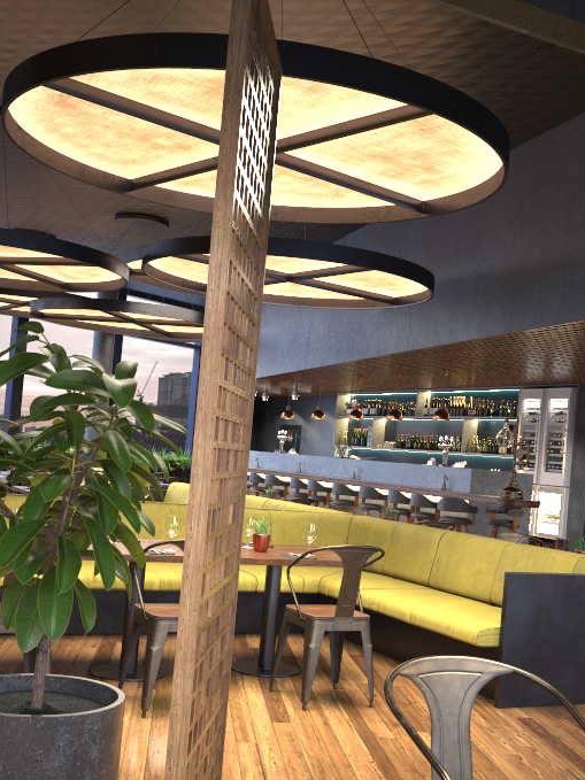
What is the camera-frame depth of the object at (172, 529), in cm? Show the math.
Edge pixels: (172, 513), (173, 541)
Real span across the line of sight ≈ 16.0 cm
Span in the image = √((173 - 172)² + (541 - 513)²) = 28 px
Focal length ≈ 1020 px
Depth = focal length · real span / span in the image = 1020 · 16.0 / 28 = 582.9 cm
